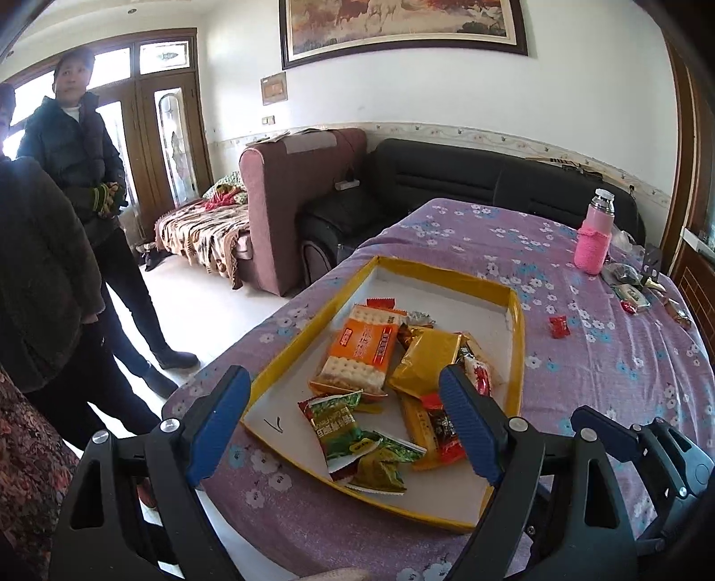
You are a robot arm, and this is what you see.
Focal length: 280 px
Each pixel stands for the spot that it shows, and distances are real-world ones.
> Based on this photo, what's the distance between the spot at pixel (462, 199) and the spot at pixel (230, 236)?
1.42 m
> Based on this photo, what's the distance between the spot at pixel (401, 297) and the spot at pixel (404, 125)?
1.74 m
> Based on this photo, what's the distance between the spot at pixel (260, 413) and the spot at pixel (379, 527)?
0.16 m
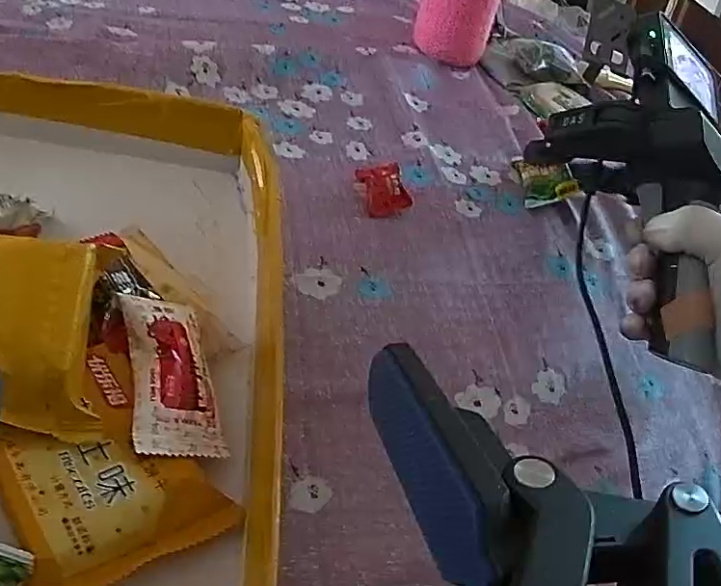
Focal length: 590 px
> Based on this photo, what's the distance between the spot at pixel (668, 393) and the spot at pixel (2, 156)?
0.44 m
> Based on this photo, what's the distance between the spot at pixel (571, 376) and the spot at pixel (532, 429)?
0.05 m
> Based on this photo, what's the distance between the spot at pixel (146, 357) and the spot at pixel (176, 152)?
0.16 m
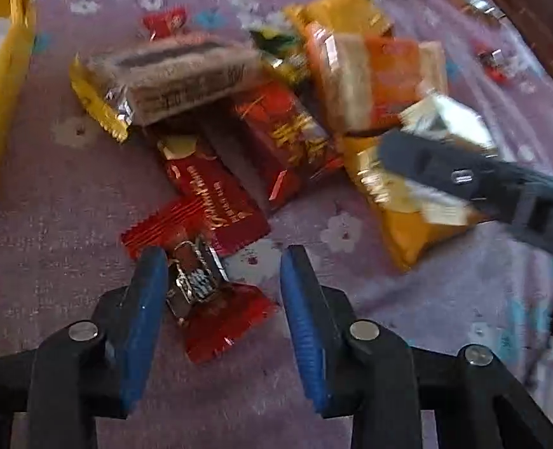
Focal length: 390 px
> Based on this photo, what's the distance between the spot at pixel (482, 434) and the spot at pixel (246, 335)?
0.11 m
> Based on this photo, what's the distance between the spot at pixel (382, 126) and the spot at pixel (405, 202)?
0.06 m
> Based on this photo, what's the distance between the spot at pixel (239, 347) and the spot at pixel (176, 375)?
0.03 m
